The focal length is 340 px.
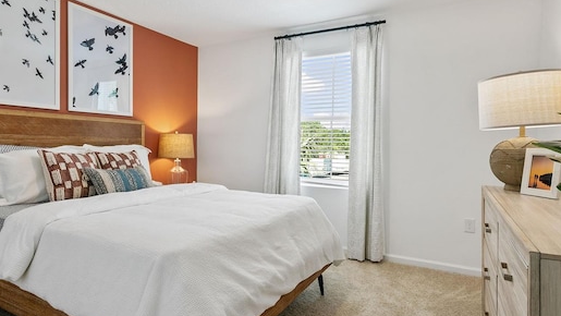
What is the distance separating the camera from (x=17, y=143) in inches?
102

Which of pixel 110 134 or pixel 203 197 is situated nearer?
pixel 203 197

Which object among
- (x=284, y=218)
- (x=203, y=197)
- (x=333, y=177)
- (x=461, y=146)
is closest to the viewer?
(x=284, y=218)

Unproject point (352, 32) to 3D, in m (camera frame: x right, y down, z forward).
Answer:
(0.74, -1.29, 3.44)

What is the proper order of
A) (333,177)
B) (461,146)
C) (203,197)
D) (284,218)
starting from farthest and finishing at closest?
1. (333,177)
2. (461,146)
3. (203,197)
4. (284,218)

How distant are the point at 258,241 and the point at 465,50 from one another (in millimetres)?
2538

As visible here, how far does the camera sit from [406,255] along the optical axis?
3.25m

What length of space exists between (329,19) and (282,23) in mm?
498

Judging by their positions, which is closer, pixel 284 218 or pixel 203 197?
pixel 284 218

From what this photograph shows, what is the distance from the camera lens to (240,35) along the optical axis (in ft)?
13.0

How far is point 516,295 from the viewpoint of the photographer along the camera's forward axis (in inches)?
40.2

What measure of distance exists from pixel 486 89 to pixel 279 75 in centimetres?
232

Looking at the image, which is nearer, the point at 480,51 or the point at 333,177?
the point at 480,51

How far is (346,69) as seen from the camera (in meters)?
3.55

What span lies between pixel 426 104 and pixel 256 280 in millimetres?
2385

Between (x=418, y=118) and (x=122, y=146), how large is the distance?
282 centimetres

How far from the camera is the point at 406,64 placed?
321 cm

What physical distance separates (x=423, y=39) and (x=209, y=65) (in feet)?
8.42

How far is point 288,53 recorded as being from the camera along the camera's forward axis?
3727 mm

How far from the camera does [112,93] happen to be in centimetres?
338

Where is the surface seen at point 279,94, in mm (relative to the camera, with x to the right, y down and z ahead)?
(-12, -716, 3775)

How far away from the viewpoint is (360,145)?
11.0 feet

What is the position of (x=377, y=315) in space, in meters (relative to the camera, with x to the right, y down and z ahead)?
(0.64, 1.05, 2.24)
